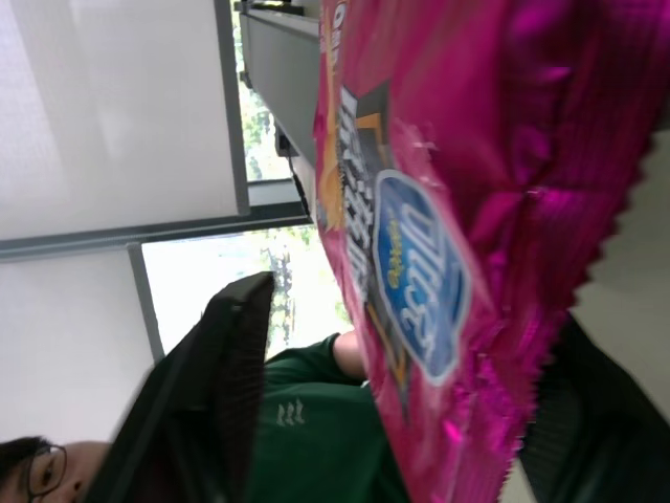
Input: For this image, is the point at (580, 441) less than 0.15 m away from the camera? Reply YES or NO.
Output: YES.
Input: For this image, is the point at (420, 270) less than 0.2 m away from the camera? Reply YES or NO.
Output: YES.
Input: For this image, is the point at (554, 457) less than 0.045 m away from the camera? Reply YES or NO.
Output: NO.
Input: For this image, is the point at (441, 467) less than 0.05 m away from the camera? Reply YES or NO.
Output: NO.
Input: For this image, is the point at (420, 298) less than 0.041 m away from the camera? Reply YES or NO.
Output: NO.
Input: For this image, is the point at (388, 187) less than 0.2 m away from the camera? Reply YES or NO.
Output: YES.
